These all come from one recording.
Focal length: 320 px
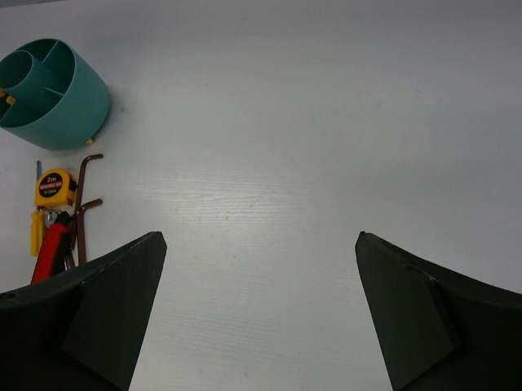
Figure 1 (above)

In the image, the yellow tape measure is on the left.
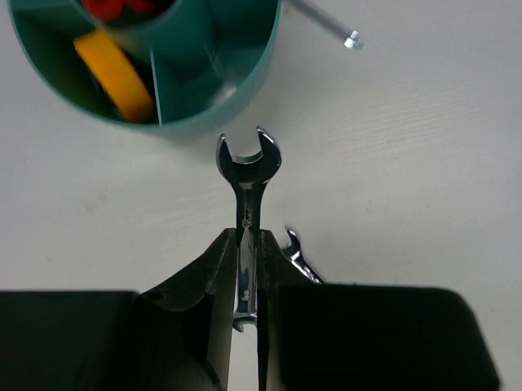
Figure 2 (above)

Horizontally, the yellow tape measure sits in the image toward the left.
